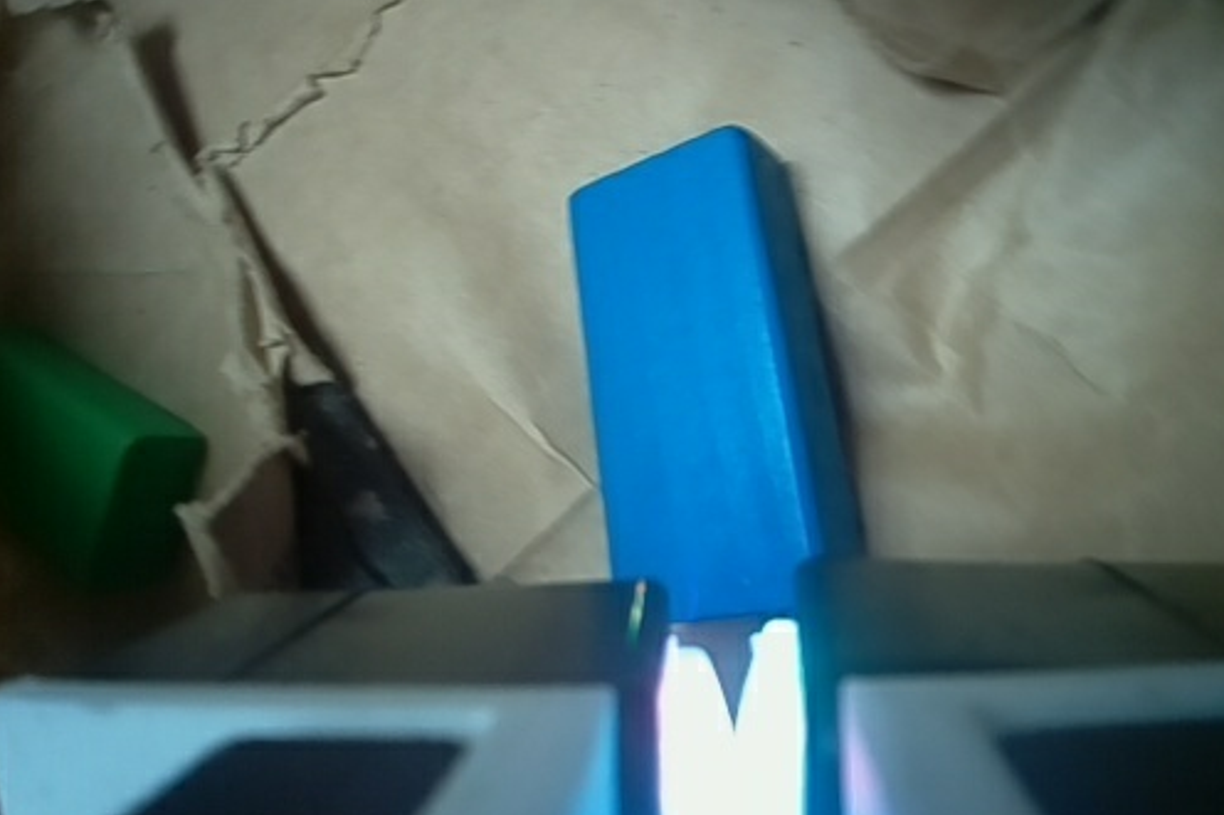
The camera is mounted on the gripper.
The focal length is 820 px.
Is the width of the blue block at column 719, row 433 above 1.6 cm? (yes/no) yes
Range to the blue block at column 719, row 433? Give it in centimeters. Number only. 10.3
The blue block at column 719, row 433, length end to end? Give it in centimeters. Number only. 6.2
